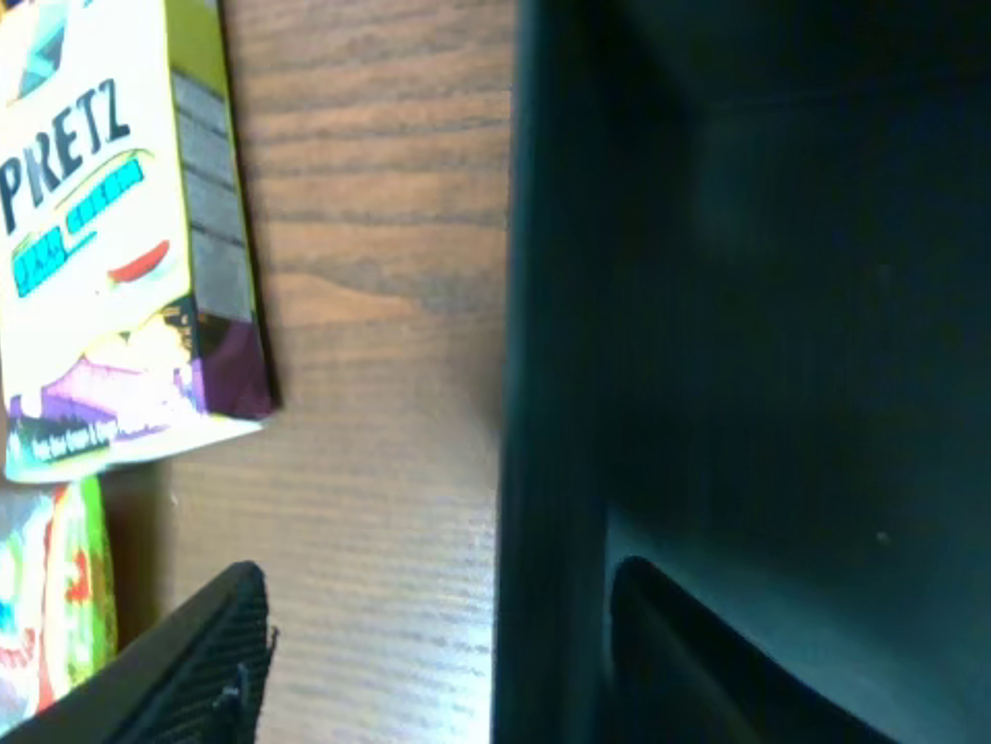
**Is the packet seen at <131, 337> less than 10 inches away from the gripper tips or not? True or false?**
True.

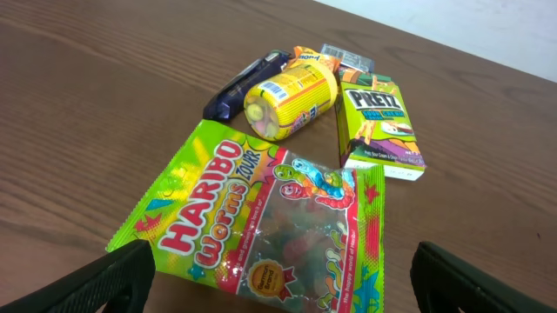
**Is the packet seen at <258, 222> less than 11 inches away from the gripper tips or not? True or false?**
True.

